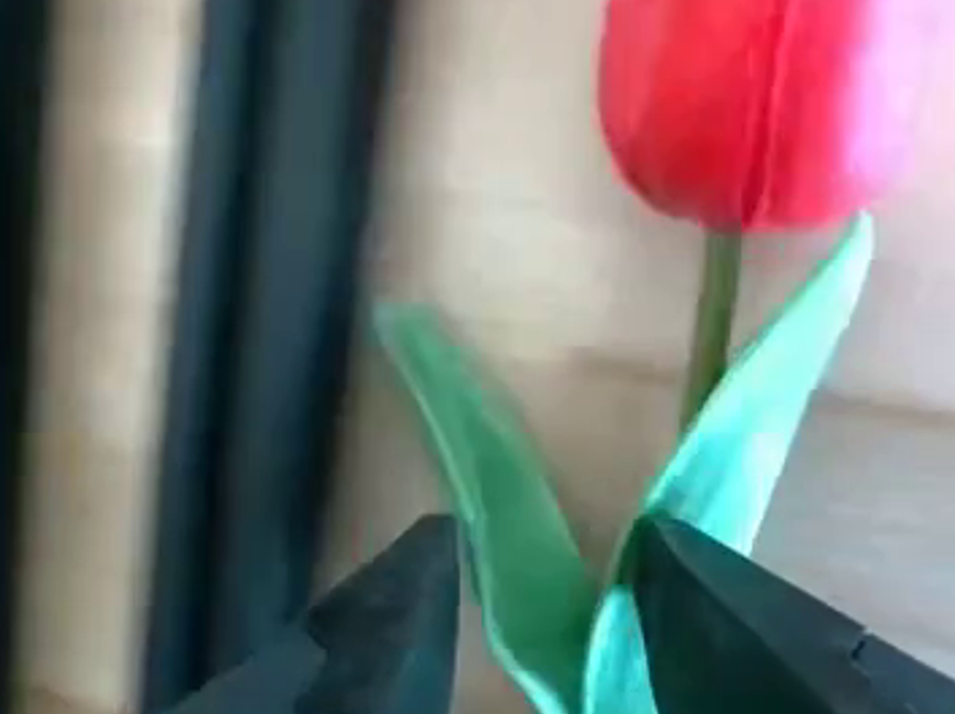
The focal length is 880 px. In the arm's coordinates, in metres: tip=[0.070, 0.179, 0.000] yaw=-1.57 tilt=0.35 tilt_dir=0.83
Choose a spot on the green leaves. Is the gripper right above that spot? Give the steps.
Green leaves: at (580, 623)
Where the gripper would land: (527, 561)
Offset right in the image ≈ 0.007 m
Offset up in the image ≈ -0.007 m
Image right, in the arm's axes = (cos(yaw), sin(yaw)) = (cos(-1.57), sin(-1.57)) = (0.001, -1.000)
Image up, in the arm's axes = (-sin(yaw), cos(yaw)) = (1.000, 0.001)
Move = offset right × image right + offset up × image up = 0.007 × (0.001, -1.000) + (-0.007) × (1.000, 0.001) = (-0.007, -0.007) m
New position = tip + move = (0.070, 0.179) + (-0.007, -0.007) = (0.063, 0.172) m
Length of the move = √((-0.007)² + (-0.007)²) = 0.010 m
Lined up (within 0.02 m)? 0.010 < 0.02, so yes
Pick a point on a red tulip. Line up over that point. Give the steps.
Red tulip: at (748, 63)
Where the gripper would land: (527, 561)
Offset right in the image ≈ 0.024 m
Offset up in the image ≈ 0.055 m
Image right, in the arm's axes = (cos(yaw), sin(yaw)) = (cos(-1.57), sin(-1.57)) = (0.001, -1.000)
Image up, in the arm's axes = (-sin(yaw), cos(yaw)) = (1.000, 0.001)
Move = offset right × image right + offset up × image up = 0.024 × (0.001, -1.000) + 0.055 × (1.000, 0.001) = (0.055, -0.024) m
New position = tip + move = (0.070, 0.179) + (0.055, -0.024) = (0.125, 0.155) m
Length of the move = √(0.055² + (-0.024)²) = 0.060 m
Already lined up (within 0.02 m)? 0.060 ≥ 0.02, so no
